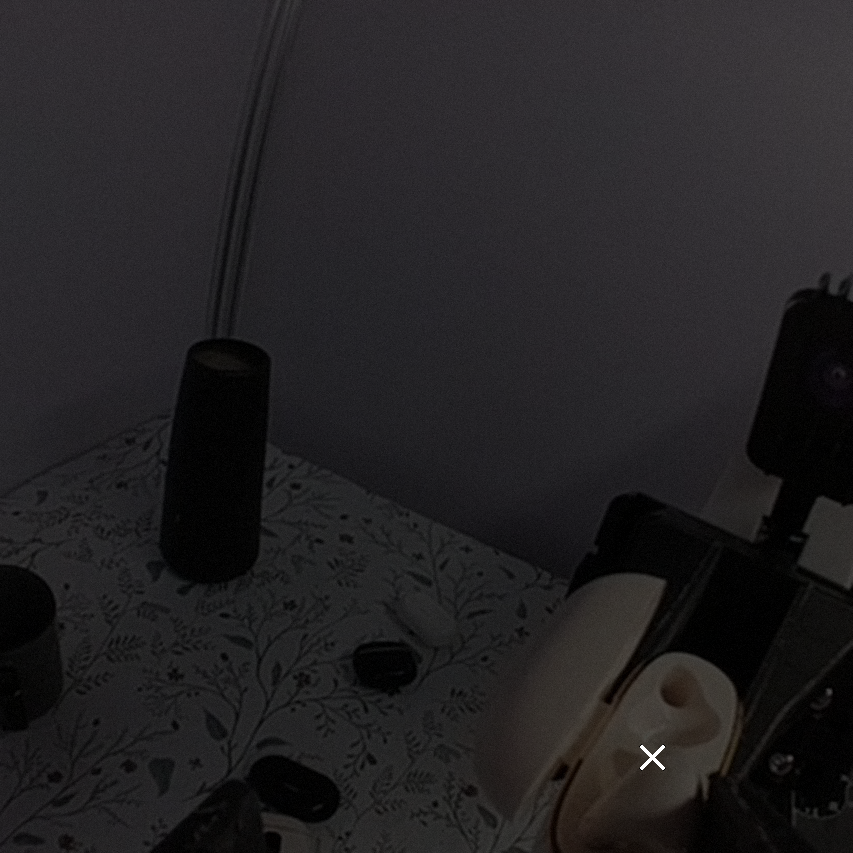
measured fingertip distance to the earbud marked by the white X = 27 mm.
